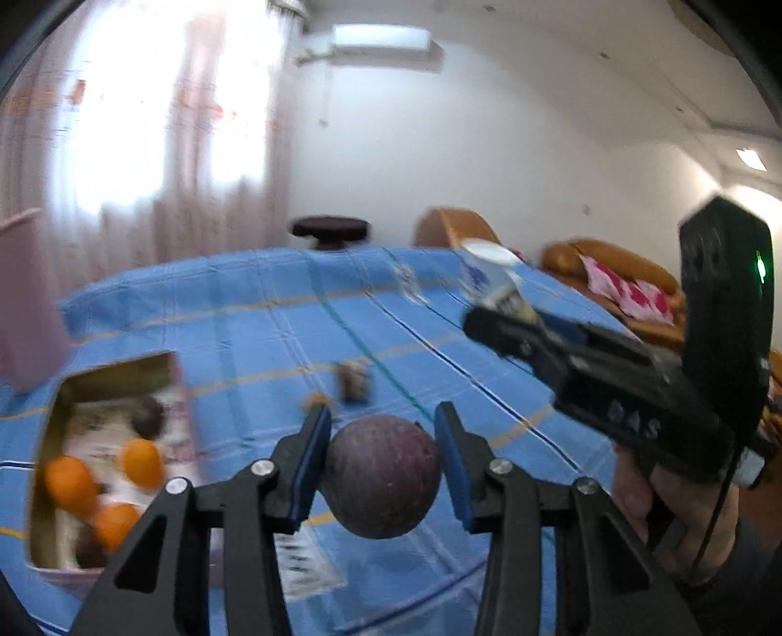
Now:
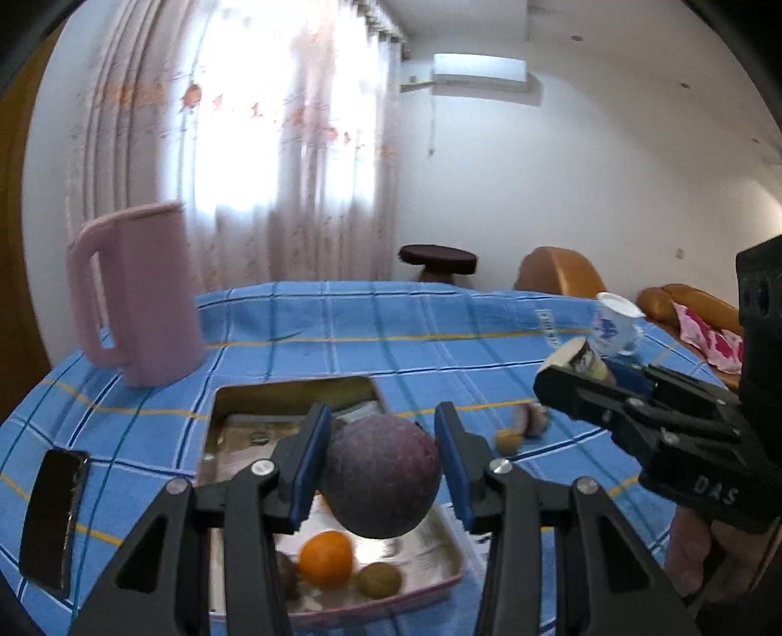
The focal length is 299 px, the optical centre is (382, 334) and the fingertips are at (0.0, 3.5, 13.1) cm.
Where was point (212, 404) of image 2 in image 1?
[56, 396]
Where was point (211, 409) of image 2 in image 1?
[54, 400]
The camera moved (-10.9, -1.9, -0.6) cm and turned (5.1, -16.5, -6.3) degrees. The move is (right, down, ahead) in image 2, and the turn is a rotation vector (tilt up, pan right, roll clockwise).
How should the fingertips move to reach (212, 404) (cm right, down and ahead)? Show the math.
Match in image 1: (56, 396)
Lens distortion: too large to triangulate
Depth by eye ≈ 21.5 cm
Right of the camera ≈ -14.1 cm
Down from the camera ≈ 5.8 cm
Offset = (right, down, depth) - fingertips = (-14.1, 5.8, 21.5) - (0.0, 3.5, 13.1) = (-14.1, 2.3, 8.4) cm
Between the fingers? no
